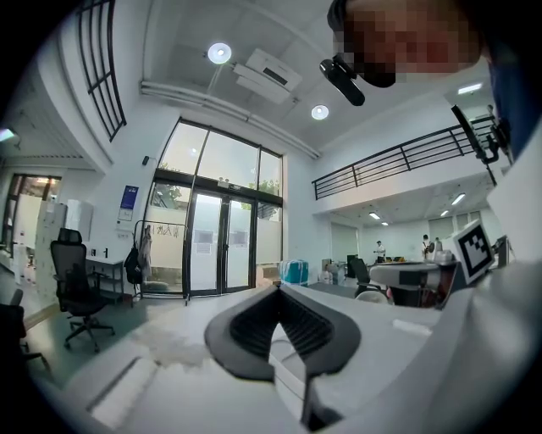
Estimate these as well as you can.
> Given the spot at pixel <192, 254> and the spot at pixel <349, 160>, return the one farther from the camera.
the spot at pixel <349, 160>
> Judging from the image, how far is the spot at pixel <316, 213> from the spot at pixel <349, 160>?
1.93 m
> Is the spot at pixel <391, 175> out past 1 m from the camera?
yes
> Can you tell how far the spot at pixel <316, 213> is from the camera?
4.03 m
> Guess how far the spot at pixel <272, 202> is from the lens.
3.59 m
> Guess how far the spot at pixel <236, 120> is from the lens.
2.92 m
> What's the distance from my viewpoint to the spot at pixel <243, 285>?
2.85 m
